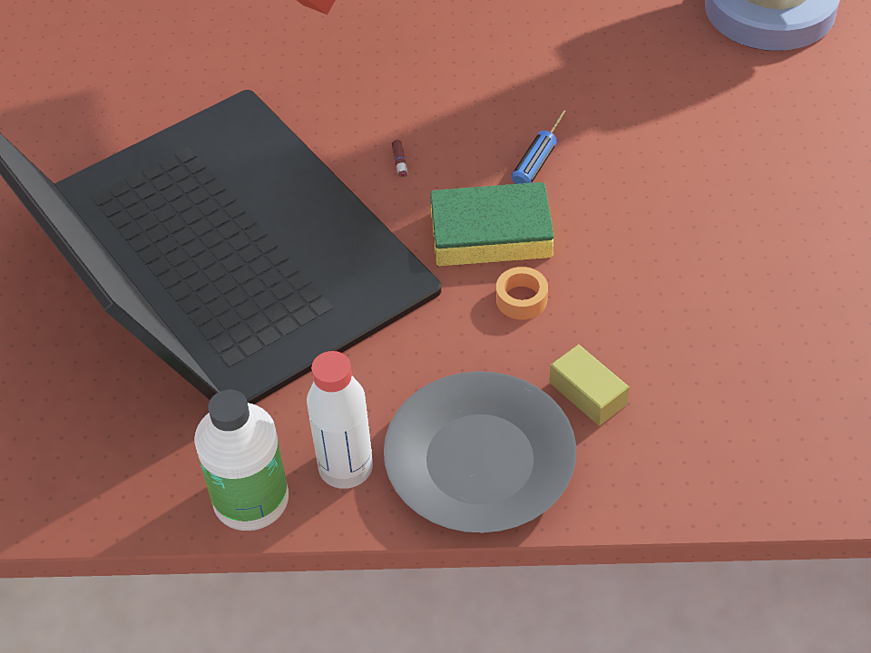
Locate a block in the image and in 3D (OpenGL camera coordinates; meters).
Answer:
(589, 384), at (0.131, -0.050, -1.216)

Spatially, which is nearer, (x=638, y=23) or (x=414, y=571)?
(x=638, y=23)

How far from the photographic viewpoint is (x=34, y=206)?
1.116m

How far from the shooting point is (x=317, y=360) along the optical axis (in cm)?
110.1

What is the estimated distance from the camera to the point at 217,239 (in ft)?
4.439

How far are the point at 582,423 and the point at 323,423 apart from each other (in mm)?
239

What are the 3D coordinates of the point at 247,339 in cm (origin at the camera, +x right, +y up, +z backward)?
(-16.9, -1.2, -127.8)

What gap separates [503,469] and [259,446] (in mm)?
215

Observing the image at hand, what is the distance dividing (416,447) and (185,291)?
10.87 inches

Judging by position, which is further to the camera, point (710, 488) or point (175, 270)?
point (175, 270)

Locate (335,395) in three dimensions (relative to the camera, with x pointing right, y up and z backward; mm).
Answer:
(-78, -54, -1103)

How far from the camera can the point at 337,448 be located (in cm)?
114.4

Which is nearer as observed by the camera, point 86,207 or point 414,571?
point 86,207

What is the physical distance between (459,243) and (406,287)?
0.064 meters

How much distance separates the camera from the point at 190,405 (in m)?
1.249

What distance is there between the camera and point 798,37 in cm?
149.9

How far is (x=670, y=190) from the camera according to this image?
4.571 ft

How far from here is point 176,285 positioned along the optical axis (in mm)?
1321
